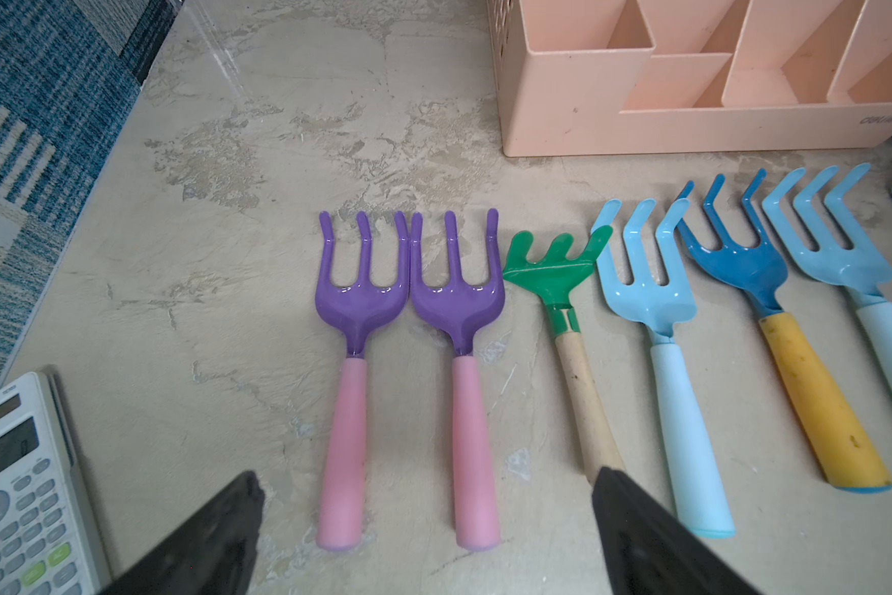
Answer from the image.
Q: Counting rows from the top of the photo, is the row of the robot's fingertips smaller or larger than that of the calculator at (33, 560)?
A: Smaller.
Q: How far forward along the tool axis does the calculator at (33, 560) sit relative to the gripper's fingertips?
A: About 48 millimeters.
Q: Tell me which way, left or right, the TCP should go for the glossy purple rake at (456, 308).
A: Right.
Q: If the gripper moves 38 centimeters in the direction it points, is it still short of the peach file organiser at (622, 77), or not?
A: Nope.
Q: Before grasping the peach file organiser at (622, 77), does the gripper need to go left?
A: Nope.
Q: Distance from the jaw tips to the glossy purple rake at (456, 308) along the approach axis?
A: About 160 millimeters.
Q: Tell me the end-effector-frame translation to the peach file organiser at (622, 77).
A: 131 millimeters to the right; 108 millimeters up; 213 millimeters forward.
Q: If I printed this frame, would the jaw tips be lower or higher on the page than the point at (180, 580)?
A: Higher.
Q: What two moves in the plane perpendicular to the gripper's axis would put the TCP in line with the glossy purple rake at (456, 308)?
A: 16 millimeters to the right; 34 millimeters down.
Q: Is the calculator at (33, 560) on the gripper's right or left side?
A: Left.
